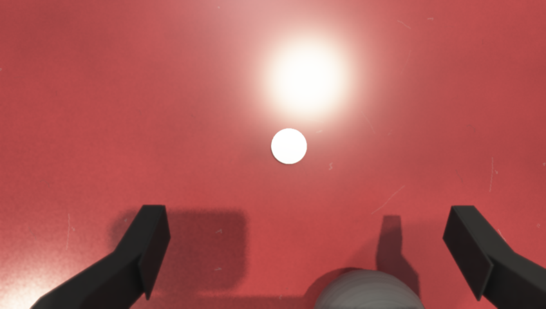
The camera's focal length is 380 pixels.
Find the gripper displacement, left-right and up-down in the camera view, that aligns it with the surface at (284, 307). Measure in cm.
Answer: Needs 1 centimetre to the left and 7 centimetres down to point at the surface at (284, 307).
Is the surface at (257, 96) right of the gripper or left of it?
Answer: Easy: left.
Does reaching the surface at (486, 102) mean moving the hand left or right?
Answer: Right for the surface at (486, 102).
Distance between end-effector fingertips and the coin at pixel (288, 146), in cm?
Answer: Something like 6 centimetres.
How far must the end effector move forward until its tips are level with the surface at (284, 307), in cm?
Answer: It's 2 centimetres.
Robot, how far forward along the gripper's pointing direction is the surface at (486, 102) from your fingertips, in cm?
Answer: 7 centimetres in the pointing direction.
how far is the surface at (486, 102) off the gripper line vertically in the hand cam
Measure in cm.
Answer: Shift 2 centimetres up to line up.
